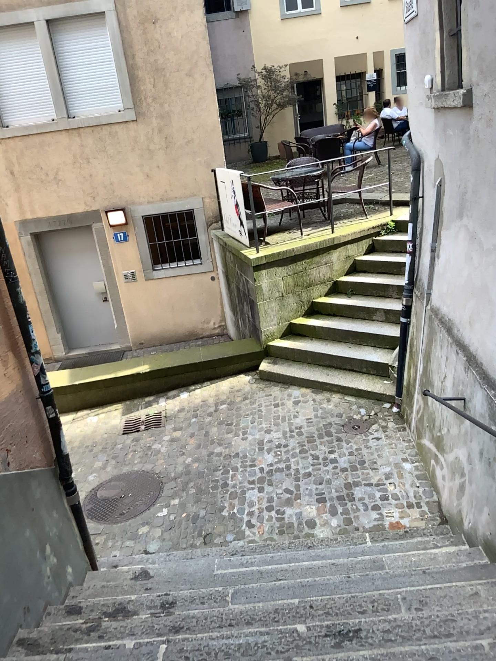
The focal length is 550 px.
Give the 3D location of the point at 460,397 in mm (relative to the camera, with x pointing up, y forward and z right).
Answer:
(-501, 3715, 1435)

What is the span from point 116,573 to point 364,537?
1.72m

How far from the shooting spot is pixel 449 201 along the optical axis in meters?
4.00

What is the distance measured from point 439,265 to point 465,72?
4.62 feet

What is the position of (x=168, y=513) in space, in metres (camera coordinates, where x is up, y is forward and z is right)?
(-1.60, 4.62, -0.66)

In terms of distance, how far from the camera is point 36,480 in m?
3.18

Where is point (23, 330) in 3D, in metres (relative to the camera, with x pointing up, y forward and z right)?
(-0.04, 3.39, -1.37)

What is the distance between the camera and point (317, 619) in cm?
248

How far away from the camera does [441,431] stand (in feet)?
13.3

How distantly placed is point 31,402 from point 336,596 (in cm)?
200

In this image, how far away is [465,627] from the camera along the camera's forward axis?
228 centimetres

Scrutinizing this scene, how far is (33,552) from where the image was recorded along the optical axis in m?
3.07

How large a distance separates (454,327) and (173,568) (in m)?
2.53

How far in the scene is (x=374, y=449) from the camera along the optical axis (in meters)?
4.98

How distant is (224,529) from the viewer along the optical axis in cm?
428

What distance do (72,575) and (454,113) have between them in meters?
3.93

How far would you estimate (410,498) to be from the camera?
4.30 metres
